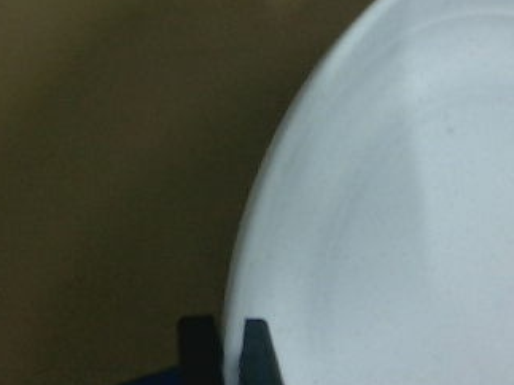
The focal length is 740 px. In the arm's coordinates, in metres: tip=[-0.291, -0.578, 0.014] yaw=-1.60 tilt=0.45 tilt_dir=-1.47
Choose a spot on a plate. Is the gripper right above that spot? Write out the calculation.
Plate: at (452, 252)
Going straight down, the gripper lands at: (179, 332)
Gap right in the image ≈ 0.081 m
Gap up in the image ≈ 0.011 m
Image right, in the arm's axes = (cos(yaw), sin(yaw)) = (cos(-1.60), sin(-1.60)) = (-0.029, -1.000)
Image up, in the arm's axes = (-sin(yaw), cos(yaw)) = (1.000, -0.029)
Move = gap right × image right + gap up × image up = 0.081 × (-0.029, -1.000) + 0.011 × (1.000, -0.029) = (0.009, -0.081) m
Goal = tip + move = (-0.291, -0.578) + (0.009, -0.081) = (-0.282, -0.659) m
Length of the move = √(0.009² + (-0.081)²) = 0.081 m
Lined up (within 0.02 m)? 0.081 ≥ 0.02, so no
